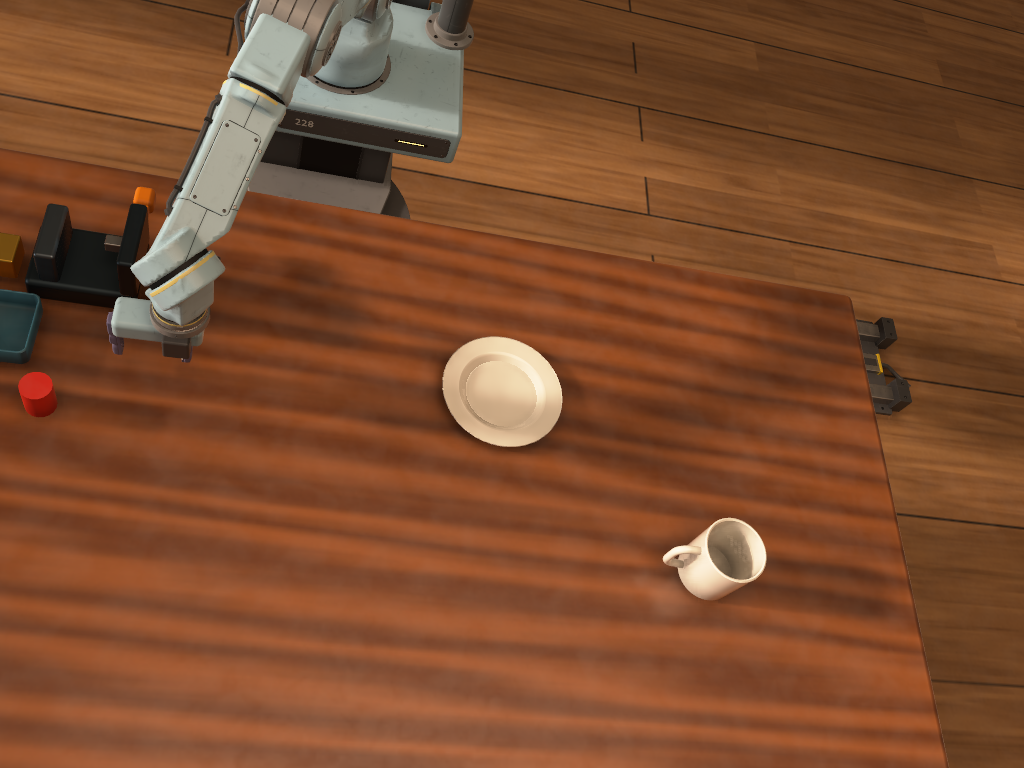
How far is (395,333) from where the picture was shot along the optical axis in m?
1.41

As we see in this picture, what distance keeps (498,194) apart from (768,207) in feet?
2.79

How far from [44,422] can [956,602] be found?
213.9 cm

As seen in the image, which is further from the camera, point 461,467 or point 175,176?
point 175,176

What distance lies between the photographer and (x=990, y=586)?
2.46 meters

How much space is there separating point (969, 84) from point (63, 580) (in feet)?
11.41

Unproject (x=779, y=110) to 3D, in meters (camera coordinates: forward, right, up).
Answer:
(3.127, 0.867, 0.886)

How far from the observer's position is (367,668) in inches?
46.24

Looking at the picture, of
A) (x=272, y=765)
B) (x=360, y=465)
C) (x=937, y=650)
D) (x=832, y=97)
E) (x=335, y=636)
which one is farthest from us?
(x=832, y=97)

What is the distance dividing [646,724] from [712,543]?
275 mm

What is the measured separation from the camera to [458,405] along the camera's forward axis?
136.6 cm

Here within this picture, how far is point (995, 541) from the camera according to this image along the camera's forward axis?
253.8 cm

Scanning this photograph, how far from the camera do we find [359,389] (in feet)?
4.43

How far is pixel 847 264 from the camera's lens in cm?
287.6

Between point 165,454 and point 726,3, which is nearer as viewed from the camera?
point 165,454

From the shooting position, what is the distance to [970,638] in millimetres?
2374

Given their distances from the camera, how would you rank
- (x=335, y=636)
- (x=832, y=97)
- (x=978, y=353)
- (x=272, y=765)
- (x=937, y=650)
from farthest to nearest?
(x=832, y=97)
(x=978, y=353)
(x=937, y=650)
(x=335, y=636)
(x=272, y=765)

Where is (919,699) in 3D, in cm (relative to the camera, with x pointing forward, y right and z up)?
(136.5, 57.6, -44.6)

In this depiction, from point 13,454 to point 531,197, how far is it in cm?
172.5

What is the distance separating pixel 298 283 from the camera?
1.40 metres

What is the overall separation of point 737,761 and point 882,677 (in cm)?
27.0

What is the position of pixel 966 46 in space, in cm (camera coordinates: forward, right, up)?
(360.7, 169.9, 126.1)

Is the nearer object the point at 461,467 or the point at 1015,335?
the point at 461,467
